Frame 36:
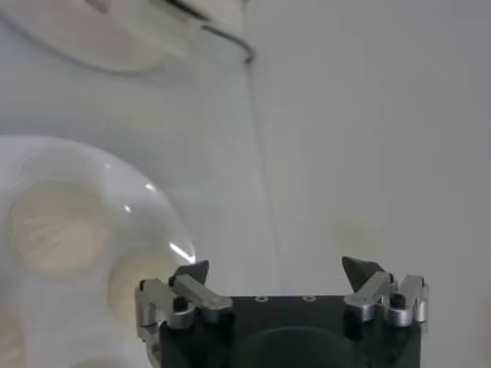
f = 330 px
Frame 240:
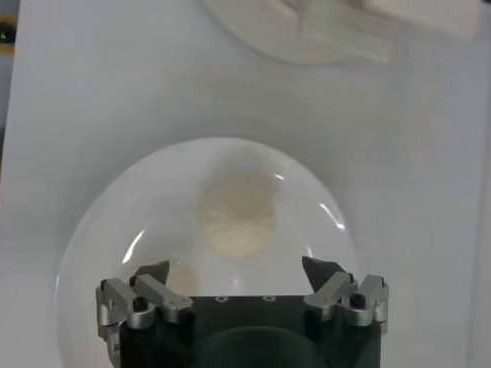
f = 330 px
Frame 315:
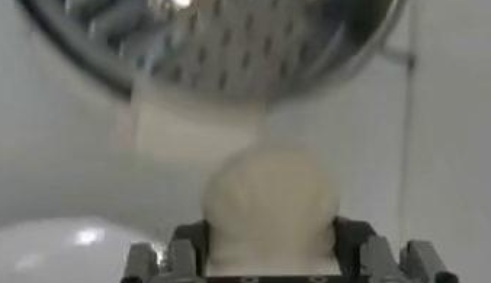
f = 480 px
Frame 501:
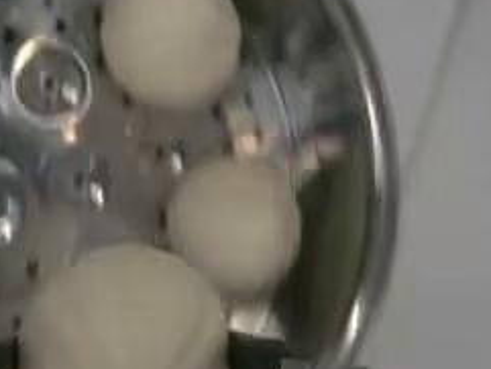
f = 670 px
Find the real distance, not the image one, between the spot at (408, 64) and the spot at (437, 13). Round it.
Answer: 0.07 metres.
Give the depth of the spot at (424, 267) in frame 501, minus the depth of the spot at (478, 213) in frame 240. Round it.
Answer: 0.16 metres.
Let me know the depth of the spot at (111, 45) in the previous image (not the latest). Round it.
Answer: 0.33 metres.
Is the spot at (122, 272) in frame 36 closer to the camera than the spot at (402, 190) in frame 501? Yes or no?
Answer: Yes.
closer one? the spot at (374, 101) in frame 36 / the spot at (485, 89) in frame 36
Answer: The spot at (485, 89) in frame 36.
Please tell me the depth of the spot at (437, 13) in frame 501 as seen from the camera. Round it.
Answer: 0.74 metres.
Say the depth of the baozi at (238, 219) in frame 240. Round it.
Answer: 0.35 metres.
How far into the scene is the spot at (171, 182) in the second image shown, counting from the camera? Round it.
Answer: 0.32 metres.
